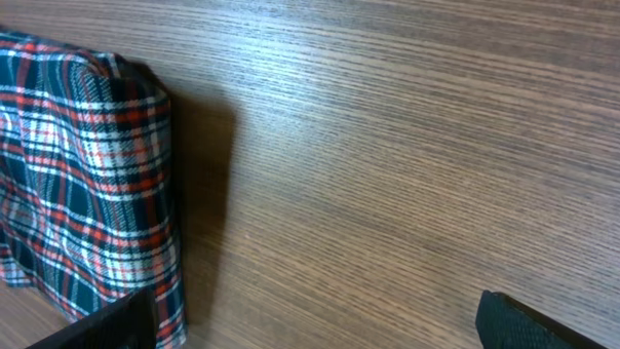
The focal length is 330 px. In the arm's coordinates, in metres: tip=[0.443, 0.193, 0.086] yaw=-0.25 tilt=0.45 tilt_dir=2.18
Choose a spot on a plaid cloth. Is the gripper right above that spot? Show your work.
Plaid cloth: at (89, 244)
Going straight down, the gripper lands at: (385, 224)
Error right in the picture ≈ -0.178 m
Error up in the picture ≈ -0.020 m
Picture right, in the arm's axes = (cos(yaw), sin(yaw)) = (cos(-0.25), sin(-0.25)) = (0.969, -0.247)
Picture up, in the arm's axes = (-sin(yaw), cos(yaw)) = (0.247, 0.969)
Move = error right × picture right + error up × picture up = -0.178 × (0.969, -0.247) + (-0.020) × (0.247, 0.969) = (-0.177, 0.025) m
Goal = tip + move = (0.443, 0.193) + (-0.177, 0.025) = (0.266, 0.218) m
Length of the move = √((-0.177)² + 0.025²) = 0.179 m
Lined up (within 0.02 m)? 0.179 ≥ 0.02, so no
